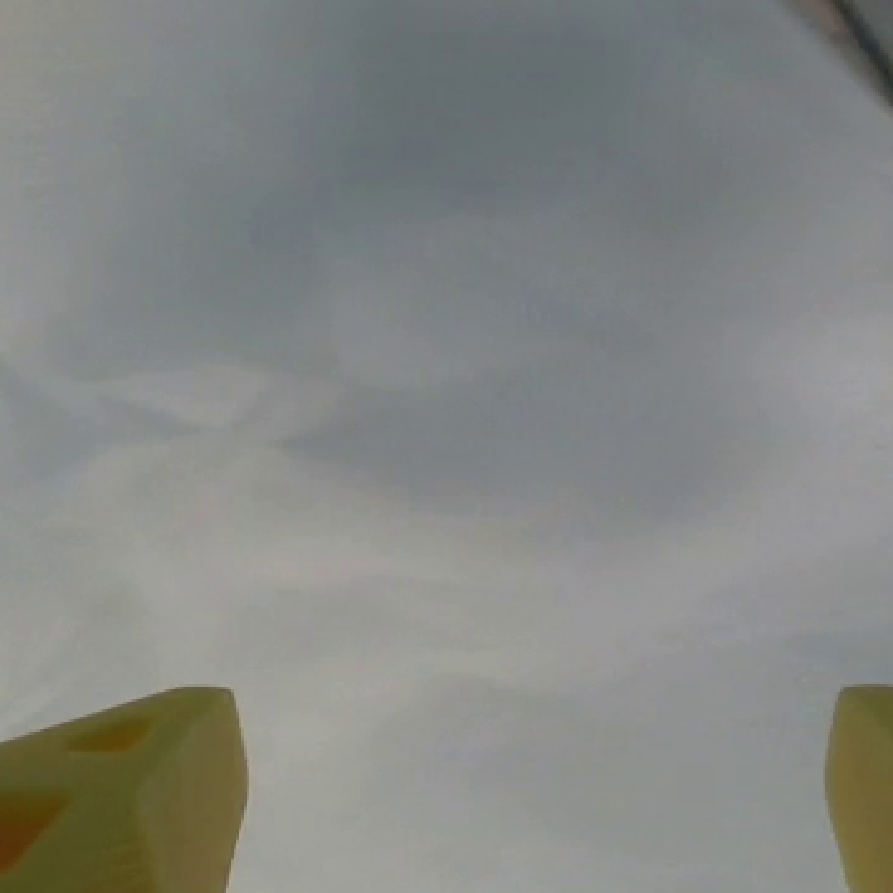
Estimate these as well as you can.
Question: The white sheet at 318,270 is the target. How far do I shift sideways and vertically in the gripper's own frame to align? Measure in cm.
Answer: left by 3.2 centimetres, up by 2.0 centimetres

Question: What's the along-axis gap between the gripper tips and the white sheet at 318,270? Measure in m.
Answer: ~0.071 metres

